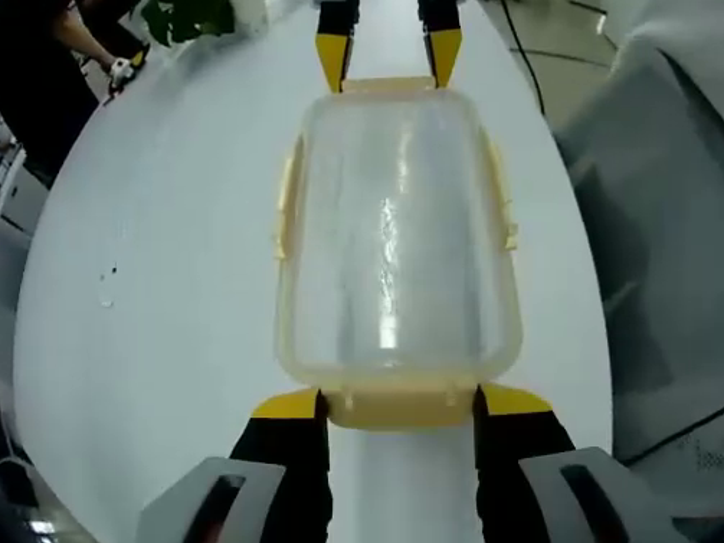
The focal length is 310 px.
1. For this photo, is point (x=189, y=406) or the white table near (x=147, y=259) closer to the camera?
Point (x=189, y=406) is in front.
